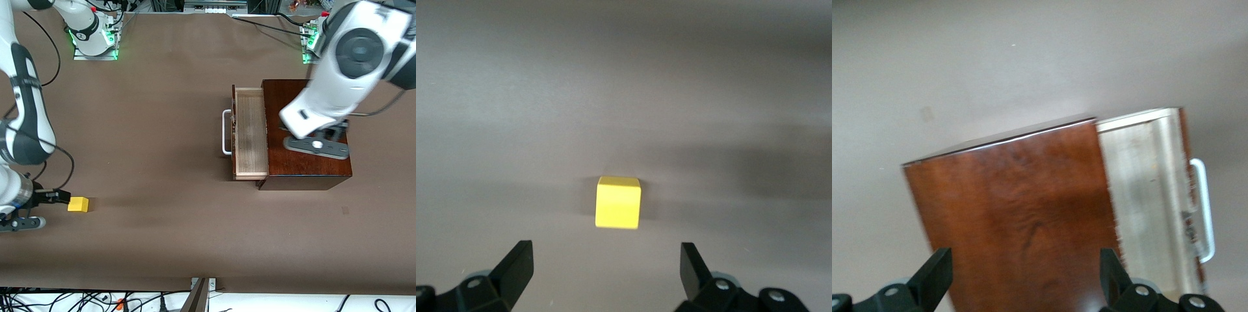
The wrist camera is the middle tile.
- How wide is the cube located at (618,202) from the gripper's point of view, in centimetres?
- Measured across, the cube located at (618,202) comes to 5.0 cm.
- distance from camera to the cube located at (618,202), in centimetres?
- In this image, the depth of the cube located at (618,202) is roughly 28.0 cm.
